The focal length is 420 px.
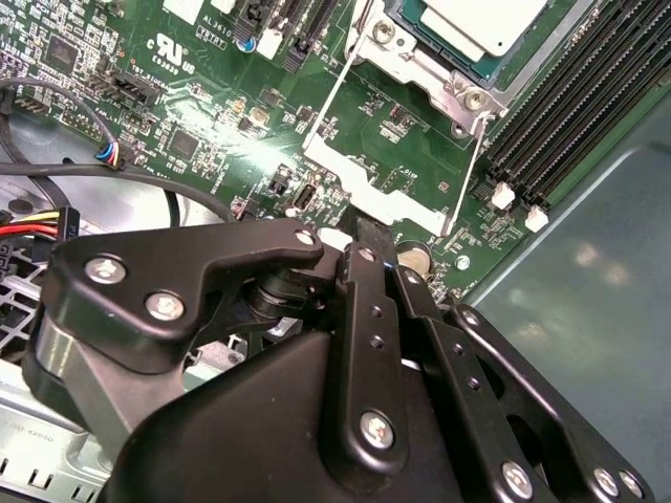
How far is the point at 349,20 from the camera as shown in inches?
6.39

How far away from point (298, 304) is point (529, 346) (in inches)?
6.24

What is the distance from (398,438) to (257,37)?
0.483ft

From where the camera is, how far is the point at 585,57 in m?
0.17

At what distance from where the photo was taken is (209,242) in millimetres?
95

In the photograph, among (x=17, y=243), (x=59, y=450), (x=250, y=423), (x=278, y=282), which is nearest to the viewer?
(x=250, y=423)

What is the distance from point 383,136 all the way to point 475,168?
4.5 centimetres

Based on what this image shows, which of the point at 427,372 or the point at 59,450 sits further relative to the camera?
the point at 59,450

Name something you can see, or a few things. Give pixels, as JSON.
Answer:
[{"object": "cpu cover", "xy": [361, 172]}]

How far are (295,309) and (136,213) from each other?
0.14 m

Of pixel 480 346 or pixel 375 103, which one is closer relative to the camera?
pixel 480 346

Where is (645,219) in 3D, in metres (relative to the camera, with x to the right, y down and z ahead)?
(0.127, -0.012, 0.167)

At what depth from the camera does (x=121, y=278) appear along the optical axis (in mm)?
73

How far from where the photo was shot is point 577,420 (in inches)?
3.84

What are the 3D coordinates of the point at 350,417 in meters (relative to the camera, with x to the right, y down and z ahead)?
(0.003, 0.027, 0.066)

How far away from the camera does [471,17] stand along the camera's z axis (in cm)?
15.4

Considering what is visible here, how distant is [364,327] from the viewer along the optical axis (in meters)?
0.09

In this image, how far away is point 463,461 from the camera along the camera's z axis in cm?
7.2
